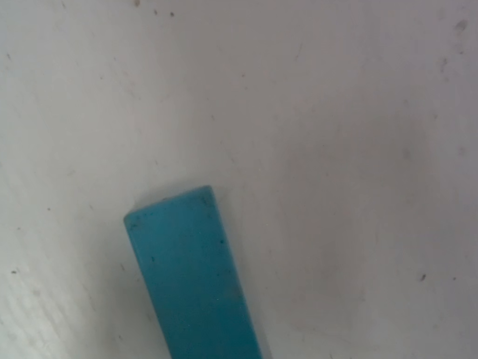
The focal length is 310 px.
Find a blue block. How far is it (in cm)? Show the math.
Location: (178, 237)
Edge pixels: (167, 344), (248, 316)
Size in pixels = sqrt((248 - 167)^2 + (344 - 316)^2) = 86 px
Actual size: about 2.9 cm
Distance = focal length * actual size / size in pixels = 310 * 2.9 / 86 = 10.5 cm
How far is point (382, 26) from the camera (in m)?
0.116
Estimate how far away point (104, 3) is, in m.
0.099
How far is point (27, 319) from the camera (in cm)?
10.6
